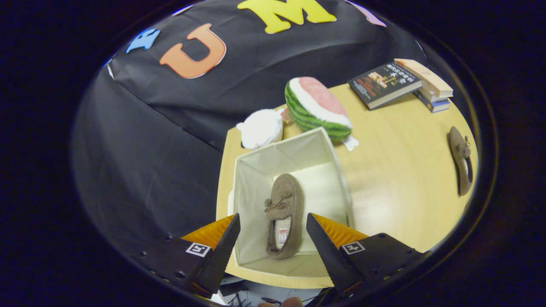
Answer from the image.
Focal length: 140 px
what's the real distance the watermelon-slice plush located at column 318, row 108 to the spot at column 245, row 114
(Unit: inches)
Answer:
20.6 inches
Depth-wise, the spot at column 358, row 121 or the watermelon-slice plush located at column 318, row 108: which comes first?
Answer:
the watermelon-slice plush located at column 318, row 108
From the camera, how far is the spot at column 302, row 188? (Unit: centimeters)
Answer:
34.9 centimeters
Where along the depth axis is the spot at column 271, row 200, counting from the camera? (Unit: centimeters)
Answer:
34.3 centimeters
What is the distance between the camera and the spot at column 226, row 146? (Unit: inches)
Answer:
25.2 inches
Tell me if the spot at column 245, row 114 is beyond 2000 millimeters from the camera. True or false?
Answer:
false
